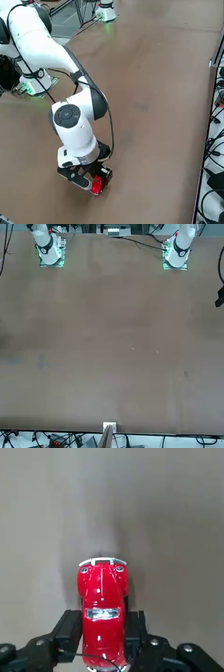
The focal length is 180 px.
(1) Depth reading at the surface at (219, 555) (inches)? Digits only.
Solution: 6.5
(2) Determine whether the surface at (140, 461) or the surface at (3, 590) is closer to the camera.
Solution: surface at (140, 461)
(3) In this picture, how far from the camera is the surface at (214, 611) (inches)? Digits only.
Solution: 6.7
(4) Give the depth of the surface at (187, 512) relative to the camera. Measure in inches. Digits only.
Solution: 6.5
